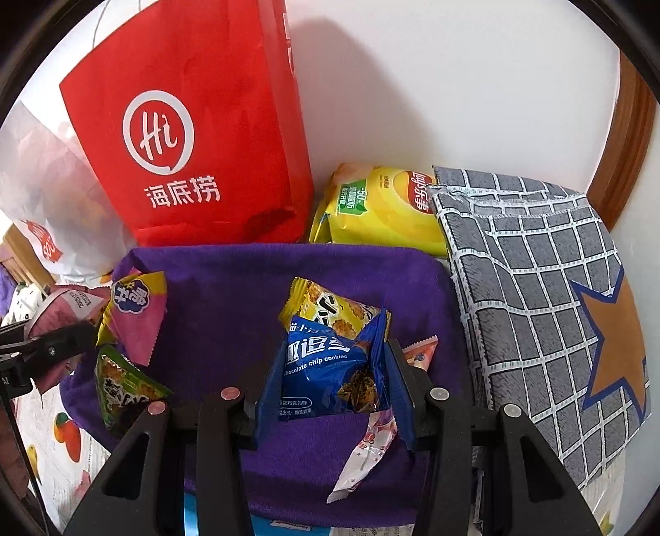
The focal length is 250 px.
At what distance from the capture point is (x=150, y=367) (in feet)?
0.59

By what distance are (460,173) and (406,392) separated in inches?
9.59

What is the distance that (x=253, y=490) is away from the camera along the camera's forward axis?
0.412 feet

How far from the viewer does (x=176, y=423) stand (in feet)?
0.20

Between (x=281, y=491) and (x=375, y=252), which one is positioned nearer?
(x=281, y=491)

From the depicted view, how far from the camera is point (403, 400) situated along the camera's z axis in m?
0.08

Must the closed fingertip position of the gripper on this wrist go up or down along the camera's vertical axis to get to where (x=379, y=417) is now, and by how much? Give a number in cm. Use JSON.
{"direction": "down", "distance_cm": 4.4}

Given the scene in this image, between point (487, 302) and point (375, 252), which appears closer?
point (487, 302)

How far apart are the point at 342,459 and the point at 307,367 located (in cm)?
9.3

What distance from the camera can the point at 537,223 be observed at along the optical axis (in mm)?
206

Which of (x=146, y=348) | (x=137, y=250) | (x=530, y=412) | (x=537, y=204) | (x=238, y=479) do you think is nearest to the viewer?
(x=238, y=479)

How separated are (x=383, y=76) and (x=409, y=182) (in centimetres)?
12.5

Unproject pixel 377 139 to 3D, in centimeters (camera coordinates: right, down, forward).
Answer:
(4.9, -16.4, 26.1)

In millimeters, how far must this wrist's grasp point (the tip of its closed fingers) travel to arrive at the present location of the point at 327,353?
26

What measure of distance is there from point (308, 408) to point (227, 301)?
154mm

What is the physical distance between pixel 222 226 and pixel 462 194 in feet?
0.77

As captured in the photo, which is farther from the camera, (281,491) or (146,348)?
(146,348)

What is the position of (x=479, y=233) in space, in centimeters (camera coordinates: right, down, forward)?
(11.9, -3.9, 18.3)

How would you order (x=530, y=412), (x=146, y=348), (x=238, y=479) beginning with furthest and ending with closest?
1. (x=146, y=348)
2. (x=530, y=412)
3. (x=238, y=479)

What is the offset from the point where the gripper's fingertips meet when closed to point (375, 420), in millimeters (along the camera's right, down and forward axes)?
(23, 46, 4)

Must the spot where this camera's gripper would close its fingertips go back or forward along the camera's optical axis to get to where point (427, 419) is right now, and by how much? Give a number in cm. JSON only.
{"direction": "back", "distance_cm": 6.1}

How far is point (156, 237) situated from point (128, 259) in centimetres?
4.5

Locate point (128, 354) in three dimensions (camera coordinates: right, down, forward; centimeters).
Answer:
(-15.7, 5.6, 14.0)

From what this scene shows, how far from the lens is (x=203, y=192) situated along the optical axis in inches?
7.73

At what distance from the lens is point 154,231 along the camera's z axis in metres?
0.24

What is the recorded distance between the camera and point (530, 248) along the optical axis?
201mm

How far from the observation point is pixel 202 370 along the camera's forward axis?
0.18 metres
